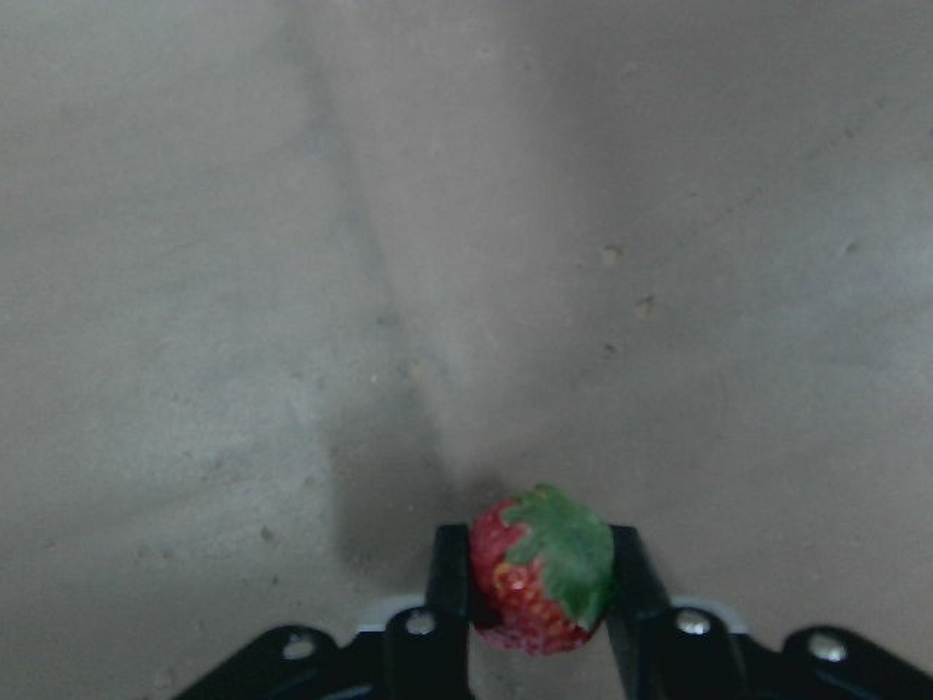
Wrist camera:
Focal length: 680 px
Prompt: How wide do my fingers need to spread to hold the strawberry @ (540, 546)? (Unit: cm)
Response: 2.6 cm

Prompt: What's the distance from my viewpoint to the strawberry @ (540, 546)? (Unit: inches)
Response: 4.9 in

